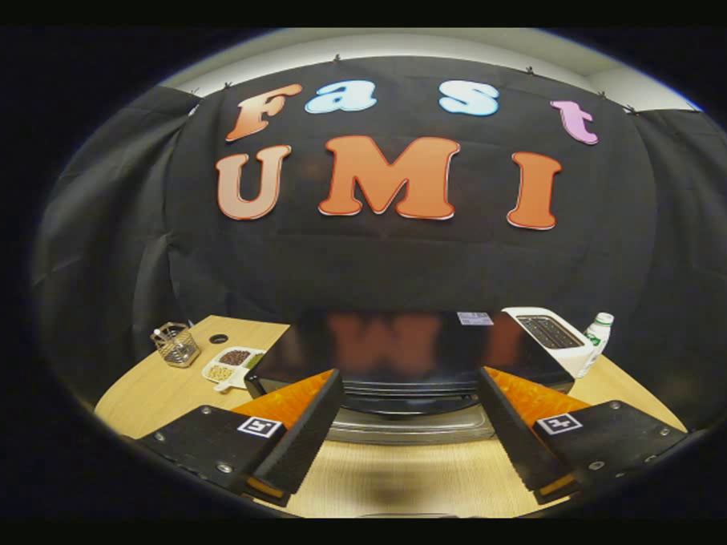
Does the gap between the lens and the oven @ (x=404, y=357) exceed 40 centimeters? no
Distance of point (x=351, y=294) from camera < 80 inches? yes
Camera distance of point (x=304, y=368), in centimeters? Estimated at 25.5 centimeters.
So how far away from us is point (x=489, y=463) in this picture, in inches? Roughly 9.5 inches.
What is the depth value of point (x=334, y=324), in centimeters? Point (x=334, y=324) sits about 37.5 centimeters away.
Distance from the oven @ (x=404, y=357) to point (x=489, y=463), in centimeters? 23.7 centimeters
